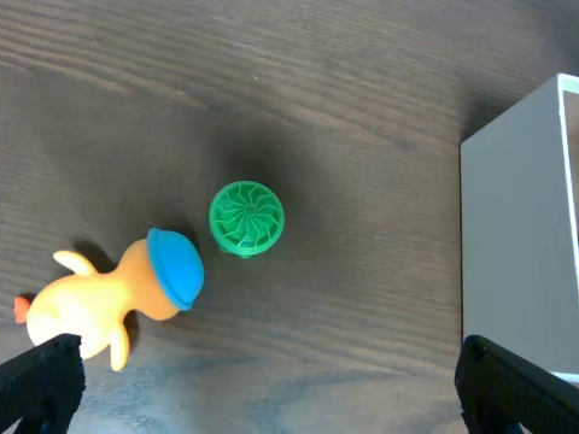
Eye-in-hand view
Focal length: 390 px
<question>Does the blue cap at <174, 257> sit sideways between the yellow-orange duck toy at <81, 306> and the image's right edge?
[a] yes [b] no</question>
<answer>a</answer>
<question>From the camera's view, is it untrue that the yellow-orange duck toy at <81, 306> is not to the right of the blue cap at <174, 257>?
[a] yes [b] no</question>
<answer>b</answer>
<question>Reading the photo row by row from the top, which of the green round toy at <246, 221> or the yellow-orange duck toy at <81, 306> would you reach first?
[a] the green round toy [b] the yellow-orange duck toy</question>
<answer>a</answer>
